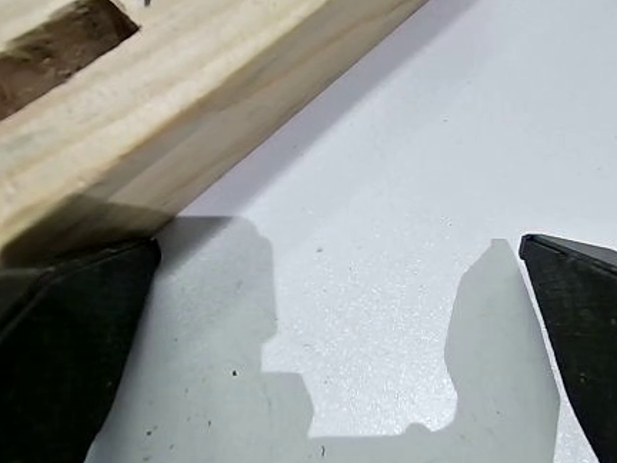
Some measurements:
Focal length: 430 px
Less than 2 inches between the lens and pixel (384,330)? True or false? false
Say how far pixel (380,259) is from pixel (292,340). 1.2 inches
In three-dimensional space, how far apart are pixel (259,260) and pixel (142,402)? 1.6 inches
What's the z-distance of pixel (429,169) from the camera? 4.7 inches
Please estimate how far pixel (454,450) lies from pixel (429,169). 2.7 inches
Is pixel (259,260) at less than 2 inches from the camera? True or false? false
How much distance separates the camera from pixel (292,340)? 4.0 inches
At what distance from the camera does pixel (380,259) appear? 4.3 inches
